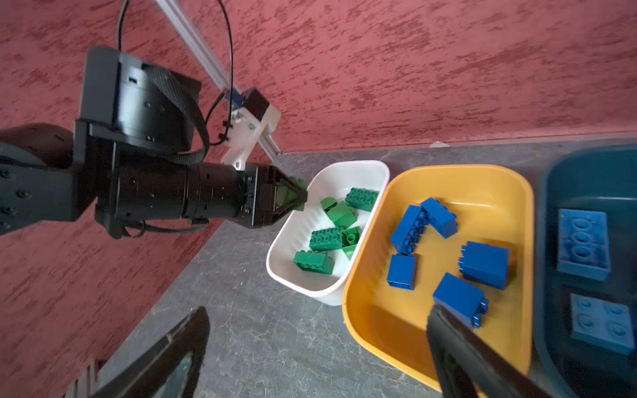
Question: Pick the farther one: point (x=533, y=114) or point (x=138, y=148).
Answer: Point (x=533, y=114)

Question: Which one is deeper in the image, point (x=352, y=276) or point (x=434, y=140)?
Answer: Point (x=434, y=140)

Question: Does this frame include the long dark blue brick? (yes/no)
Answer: Yes

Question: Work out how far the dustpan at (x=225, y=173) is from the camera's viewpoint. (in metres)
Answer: I can't see the dustpan here.

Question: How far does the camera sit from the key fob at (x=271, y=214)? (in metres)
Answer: This image doesn't seem to have a key fob in it.

